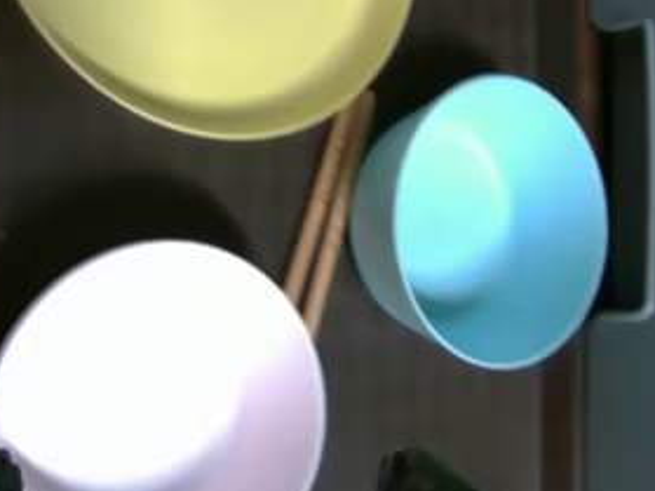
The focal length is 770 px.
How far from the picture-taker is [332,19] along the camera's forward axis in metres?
0.330

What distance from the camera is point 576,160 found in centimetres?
35.8

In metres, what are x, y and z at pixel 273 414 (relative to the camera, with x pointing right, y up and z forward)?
(-0.021, -0.063, 0.288)

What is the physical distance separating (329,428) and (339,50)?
0.162 m

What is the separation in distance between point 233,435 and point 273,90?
14.0 cm

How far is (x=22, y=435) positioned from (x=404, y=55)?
0.233m

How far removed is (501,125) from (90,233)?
7.46 inches

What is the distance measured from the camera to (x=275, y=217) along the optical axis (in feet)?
1.052

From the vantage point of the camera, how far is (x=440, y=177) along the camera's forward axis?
36.7 centimetres

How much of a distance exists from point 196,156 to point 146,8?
0.198ft

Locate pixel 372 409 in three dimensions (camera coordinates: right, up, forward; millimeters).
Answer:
(18, -73, 350)

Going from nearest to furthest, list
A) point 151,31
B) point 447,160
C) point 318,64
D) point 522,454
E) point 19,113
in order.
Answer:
point 19,113, point 151,31, point 318,64, point 447,160, point 522,454

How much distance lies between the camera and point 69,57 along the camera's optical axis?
25.5 cm

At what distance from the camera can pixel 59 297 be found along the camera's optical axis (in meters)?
0.234

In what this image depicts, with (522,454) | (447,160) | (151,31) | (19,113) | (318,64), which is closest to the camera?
(19,113)

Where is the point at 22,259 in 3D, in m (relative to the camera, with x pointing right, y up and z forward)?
(-0.109, -0.005, 0.259)

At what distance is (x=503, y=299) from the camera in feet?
1.215

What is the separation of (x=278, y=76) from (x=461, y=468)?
0.205m

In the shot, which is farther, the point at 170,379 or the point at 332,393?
the point at 332,393

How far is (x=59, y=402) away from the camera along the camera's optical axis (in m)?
0.267

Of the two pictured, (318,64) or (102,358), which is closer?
(102,358)

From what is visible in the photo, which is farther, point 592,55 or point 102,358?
point 592,55

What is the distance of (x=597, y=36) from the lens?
43.2 centimetres
